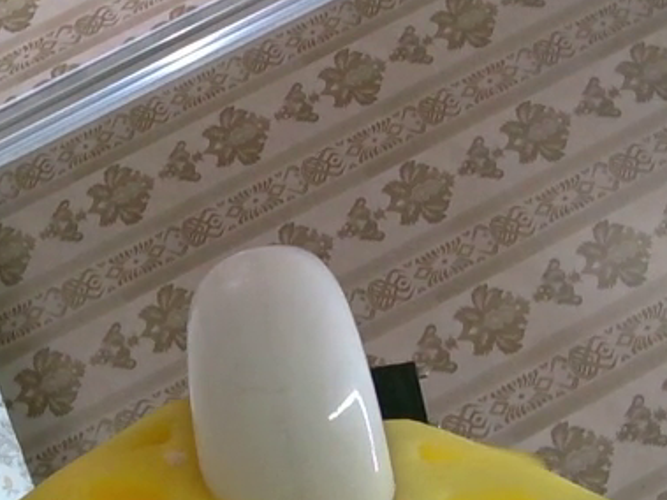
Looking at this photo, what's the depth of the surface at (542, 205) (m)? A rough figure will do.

roughly 0.68 m

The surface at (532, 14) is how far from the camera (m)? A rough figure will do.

roughly 0.72 m

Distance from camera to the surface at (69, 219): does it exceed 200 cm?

no

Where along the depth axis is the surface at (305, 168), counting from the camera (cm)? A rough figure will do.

roughly 69 cm

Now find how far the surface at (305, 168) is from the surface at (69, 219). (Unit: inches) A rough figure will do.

roughly 10 in

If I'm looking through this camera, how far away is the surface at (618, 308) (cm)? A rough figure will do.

roughly 66 cm

